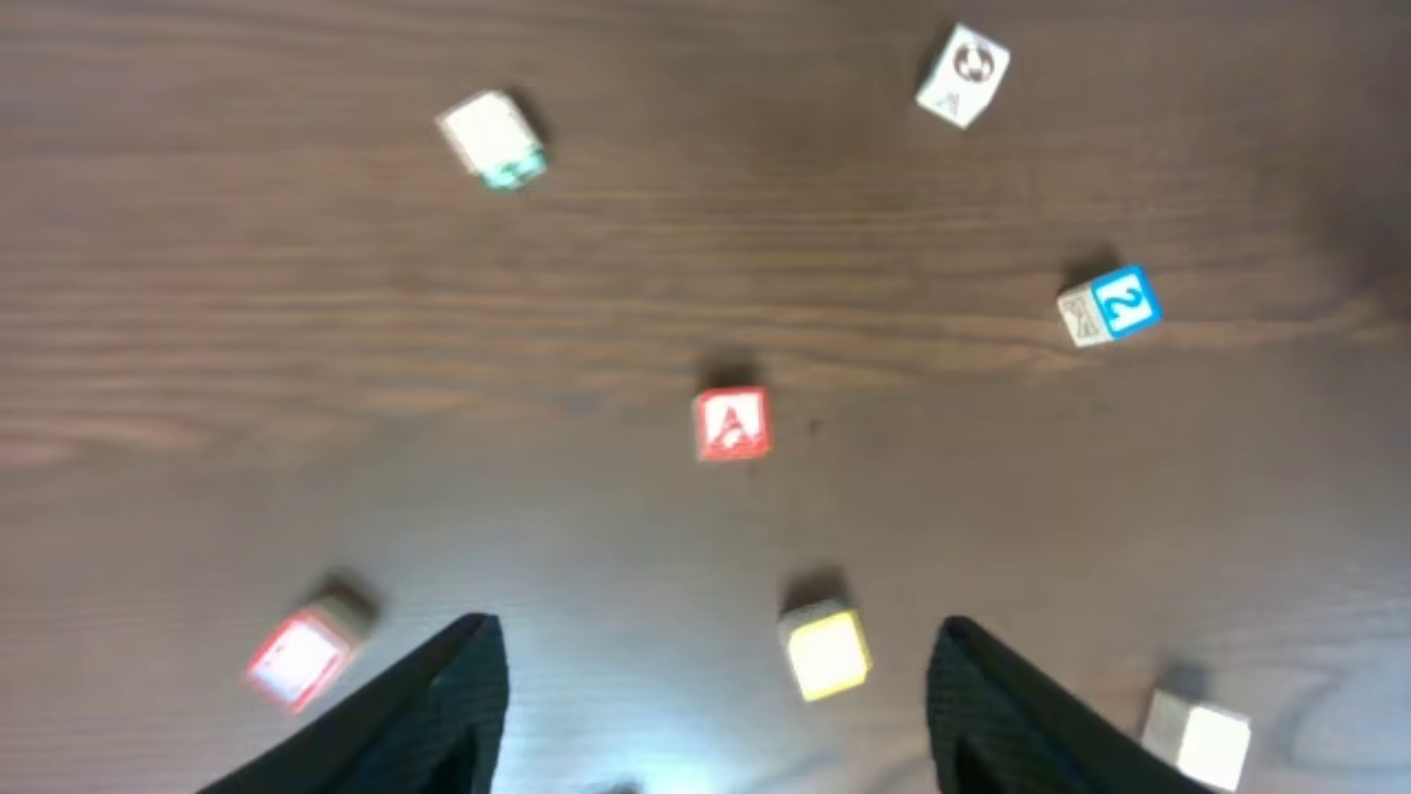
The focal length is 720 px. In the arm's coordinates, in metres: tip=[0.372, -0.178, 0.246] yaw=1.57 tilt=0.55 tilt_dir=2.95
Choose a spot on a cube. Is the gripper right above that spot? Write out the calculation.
Cube: at (733, 431)
Going straight down, the gripper lands at: (645, 507)
Error right in the image ~ 0.038 m
Error up in the image ~ 0.037 m
Image right, in the arm's axes = (cos(yaw), sin(yaw)) = (cos(1.57), sin(1.57)) = (0.001, 1.000)
Image up, in the arm's axes = (-sin(yaw), cos(yaw)) = (-1.000, 0.001)
Move = error right * image right + error up * image up = 0.038 * (0.001, 1.000) + 0.037 * (-1.000, 0.001) = (-0.037, 0.038) m
Goal = tip + move = (0.372, -0.178) + (-0.037, 0.038) = (0.335, -0.140) m
Length of the move = sqrt((-0.037)**2 + 0.038**2) = 0.053 m
Lined up (within 0.02 m)? 0.053 >= 0.02, so no
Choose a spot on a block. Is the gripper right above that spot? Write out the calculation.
Block: at (973, 65)
Going straight down, the gripper lands at: (645, 507)
Error right in the image ~ 0.155 m
Error up in the image ~ 0.217 m
Image right, in the arm's axes = (cos(yaw), sin(yaw)) = (cos(1.57), sin(1.57)) = (0.001, 1.000)
Image up, in the arm's axes = (-sin(yaw), cos(yaw)) = (-1.000, 0.001)
Move = error right * image right + error up * image up = 0.155 * (0.001, 1.000) + 0.217 * (-1.000, 0.001) = (-0.217, 0.155) m
Goal = tip + move = (0.372, -0.178) + (-0.217, 0.155) = (0.155, -0.023) m
Length of the move = sqrt((-0.217)**2 + 0.155**2) = 0.267 m
Lined up (within 0.02 m)? 0.267 >= 0.02, so no
